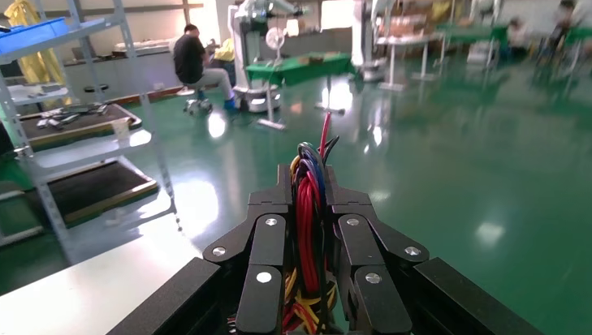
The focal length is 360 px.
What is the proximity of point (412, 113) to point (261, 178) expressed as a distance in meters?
2.14

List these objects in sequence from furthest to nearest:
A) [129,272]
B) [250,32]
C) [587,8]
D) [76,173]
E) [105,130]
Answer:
[587,8], [250,32], [76,173], [105,130], [129,272]

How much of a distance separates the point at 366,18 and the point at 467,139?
320.1cm

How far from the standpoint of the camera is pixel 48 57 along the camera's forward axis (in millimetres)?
3302

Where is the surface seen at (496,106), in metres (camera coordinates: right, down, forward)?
(2.288, -0.695, 4.123)

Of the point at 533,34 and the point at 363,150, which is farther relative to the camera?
the point at 533,34

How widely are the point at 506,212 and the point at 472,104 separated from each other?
2.46 meters

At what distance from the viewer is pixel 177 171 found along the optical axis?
10.959ft

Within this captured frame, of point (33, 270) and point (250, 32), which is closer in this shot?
point (33, 270)

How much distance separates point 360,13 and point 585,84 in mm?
3208

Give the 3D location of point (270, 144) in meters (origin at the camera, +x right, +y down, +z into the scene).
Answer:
(-0.270, -0.231, 3.629)

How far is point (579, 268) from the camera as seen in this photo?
1709mm

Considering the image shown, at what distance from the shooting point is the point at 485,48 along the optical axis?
6745mm

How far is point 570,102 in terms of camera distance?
13.399ft

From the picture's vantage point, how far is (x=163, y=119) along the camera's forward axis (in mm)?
5040

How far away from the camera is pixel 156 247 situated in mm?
971

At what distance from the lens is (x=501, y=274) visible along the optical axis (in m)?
1.72

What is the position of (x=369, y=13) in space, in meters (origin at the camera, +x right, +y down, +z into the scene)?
(1.159, -2.432, 5.648)

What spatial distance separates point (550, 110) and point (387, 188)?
2.55 meters

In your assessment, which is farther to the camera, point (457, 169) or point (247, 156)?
point (247, 156)

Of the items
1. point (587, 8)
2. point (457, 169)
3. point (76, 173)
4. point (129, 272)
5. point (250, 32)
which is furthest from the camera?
point (587, 8)

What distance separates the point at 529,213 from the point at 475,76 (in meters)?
4.03

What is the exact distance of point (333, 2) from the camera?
23.932 feet
